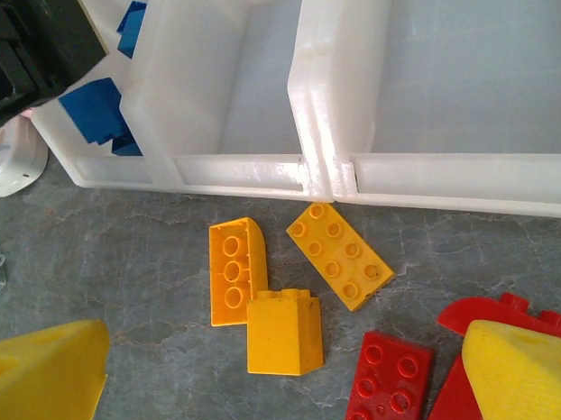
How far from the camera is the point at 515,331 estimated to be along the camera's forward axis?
0.270 feet

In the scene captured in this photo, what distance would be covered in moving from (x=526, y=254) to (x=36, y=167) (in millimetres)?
458

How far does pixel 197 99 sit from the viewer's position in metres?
0.250

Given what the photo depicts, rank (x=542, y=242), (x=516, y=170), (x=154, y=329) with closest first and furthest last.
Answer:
1. (x=516, y=170)
2. (x=542, y=242)
3. (x=154, y=329)

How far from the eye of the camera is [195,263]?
0.871 feet

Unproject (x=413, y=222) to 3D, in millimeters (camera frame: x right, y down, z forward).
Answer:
(74, 7, 196)

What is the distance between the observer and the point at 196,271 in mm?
263

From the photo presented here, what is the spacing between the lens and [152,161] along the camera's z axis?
0.780 feet

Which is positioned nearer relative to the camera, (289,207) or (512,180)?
(512,180)

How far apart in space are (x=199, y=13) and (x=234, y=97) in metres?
0.063

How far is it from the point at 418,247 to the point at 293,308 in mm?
76

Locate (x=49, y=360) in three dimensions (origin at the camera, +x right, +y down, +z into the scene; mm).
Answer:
(-47, 30, 72)

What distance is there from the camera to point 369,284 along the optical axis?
191 millimetres

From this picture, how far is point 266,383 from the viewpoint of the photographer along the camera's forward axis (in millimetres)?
217

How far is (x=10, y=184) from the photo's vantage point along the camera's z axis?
392 mm

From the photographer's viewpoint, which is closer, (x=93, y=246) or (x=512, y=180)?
(x=512, y=180)

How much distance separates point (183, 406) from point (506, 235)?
227mm

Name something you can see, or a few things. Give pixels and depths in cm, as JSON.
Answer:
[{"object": "counter", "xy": [130, 253], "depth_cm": 30.2}, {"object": "containers", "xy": [318, 164], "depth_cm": 17.7}]
